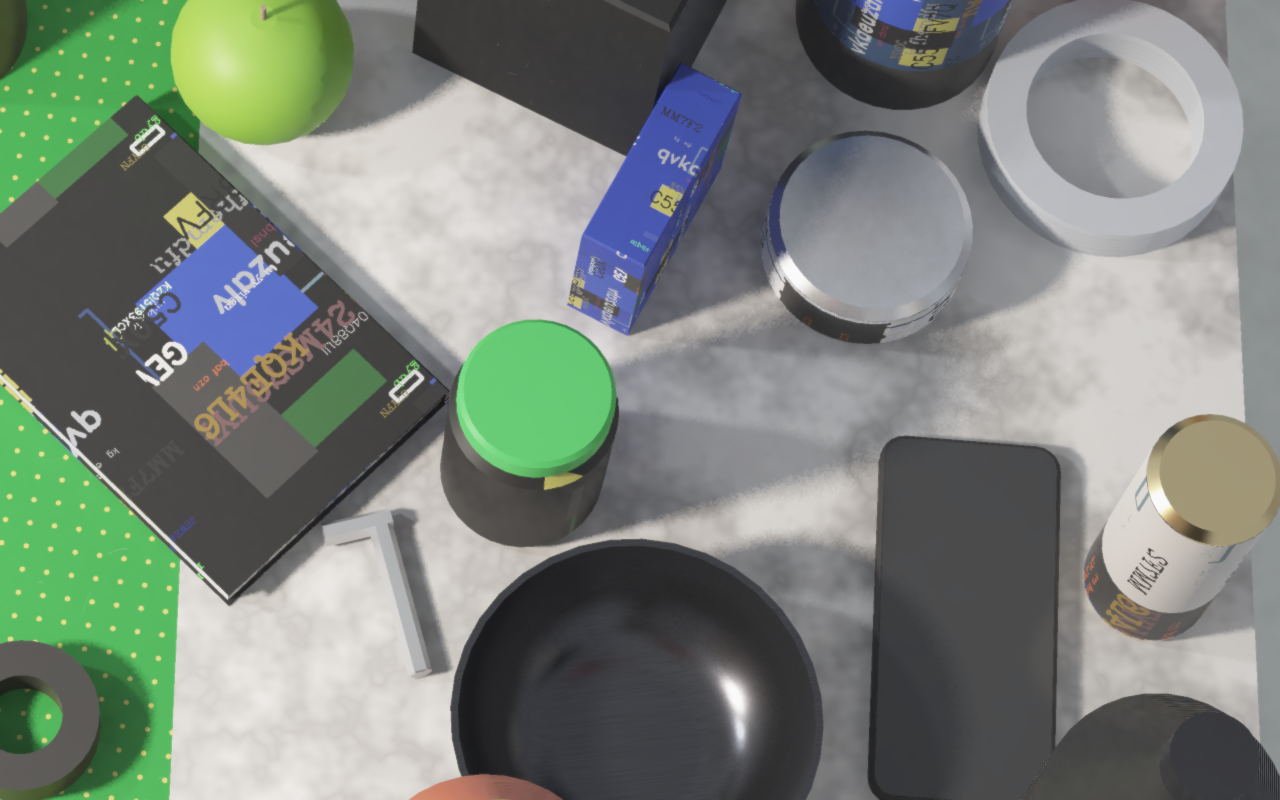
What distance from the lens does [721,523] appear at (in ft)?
5.63

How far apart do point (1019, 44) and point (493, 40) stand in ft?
0.74

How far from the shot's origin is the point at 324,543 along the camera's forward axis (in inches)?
66.82

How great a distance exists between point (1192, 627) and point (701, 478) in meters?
0.21

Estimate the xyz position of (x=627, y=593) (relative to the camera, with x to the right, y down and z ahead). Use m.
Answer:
(-0.005, 0.077, 1.680)

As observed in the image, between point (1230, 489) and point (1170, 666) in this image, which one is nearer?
point (1230, 489)

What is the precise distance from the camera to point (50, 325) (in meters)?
1.70

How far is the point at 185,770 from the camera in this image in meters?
1.66

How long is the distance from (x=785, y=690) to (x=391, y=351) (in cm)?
21.4

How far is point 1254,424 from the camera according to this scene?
95.91 inches

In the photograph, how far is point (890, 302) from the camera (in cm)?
171.8

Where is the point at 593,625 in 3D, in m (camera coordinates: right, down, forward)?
(-0.019, 0.090, 1.684)

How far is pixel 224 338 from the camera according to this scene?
1.71 m

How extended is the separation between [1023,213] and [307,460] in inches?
12.64

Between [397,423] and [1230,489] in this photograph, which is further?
[397,423]

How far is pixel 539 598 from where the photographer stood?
166.7 centimetres

